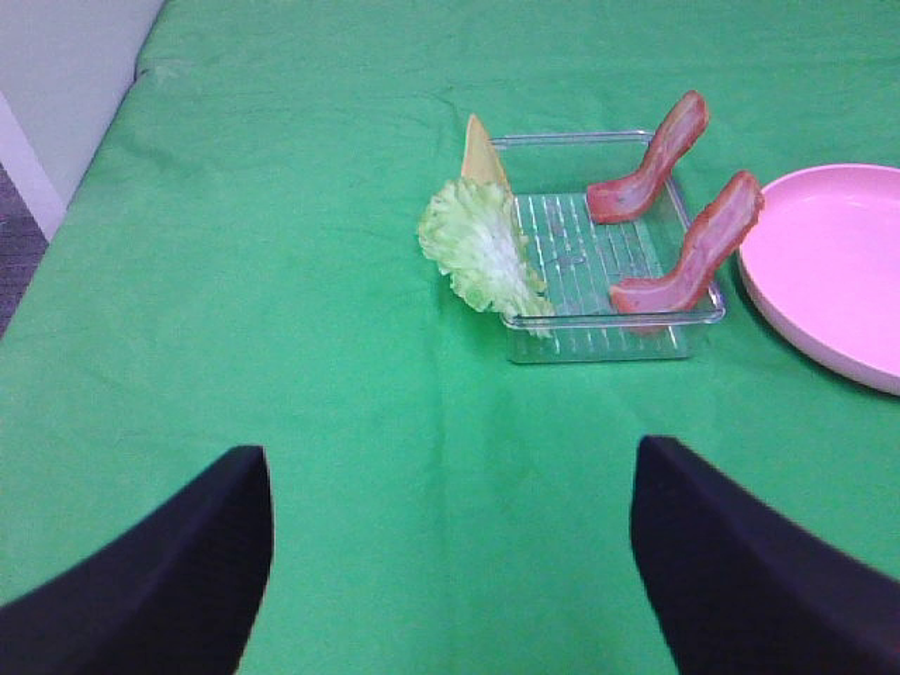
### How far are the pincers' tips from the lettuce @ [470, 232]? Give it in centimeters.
33.0 cm

